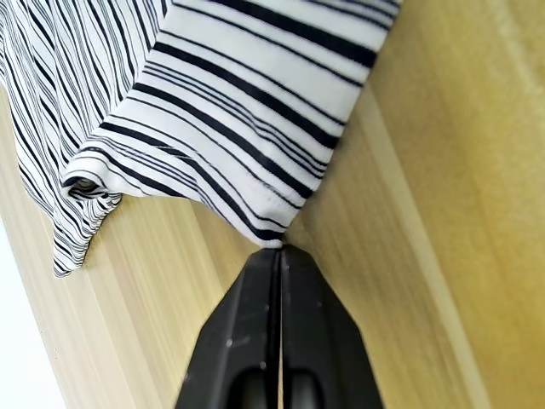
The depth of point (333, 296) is 7 cm.
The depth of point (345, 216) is 9 cm.
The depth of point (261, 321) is 6 cm.
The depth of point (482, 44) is 6 cm.
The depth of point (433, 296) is 8 cm.
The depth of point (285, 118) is 8 cm.
